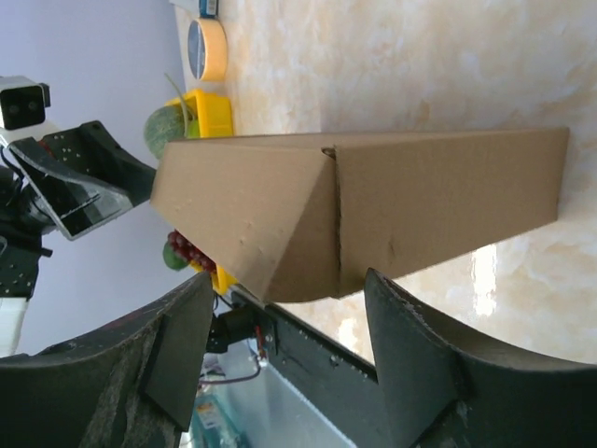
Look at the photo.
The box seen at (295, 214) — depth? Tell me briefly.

5.2 inches or so.

